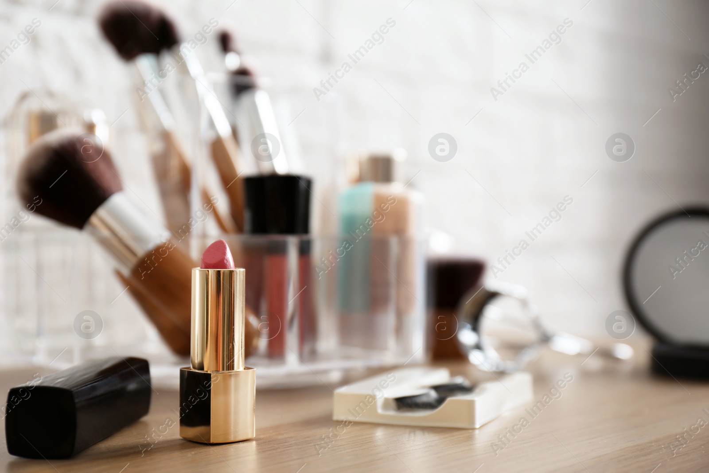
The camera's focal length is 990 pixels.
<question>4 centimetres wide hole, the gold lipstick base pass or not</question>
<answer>Yes.</answer>
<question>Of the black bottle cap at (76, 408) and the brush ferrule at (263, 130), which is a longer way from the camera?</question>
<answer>The brush ferrule.</answer>
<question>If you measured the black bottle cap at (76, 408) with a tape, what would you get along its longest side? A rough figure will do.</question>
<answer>5 centimetres.</answer>
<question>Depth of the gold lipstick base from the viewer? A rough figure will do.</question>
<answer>33 centimetres.</answer>
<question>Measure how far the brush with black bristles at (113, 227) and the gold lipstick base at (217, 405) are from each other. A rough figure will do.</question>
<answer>10 centimetres.</answer>
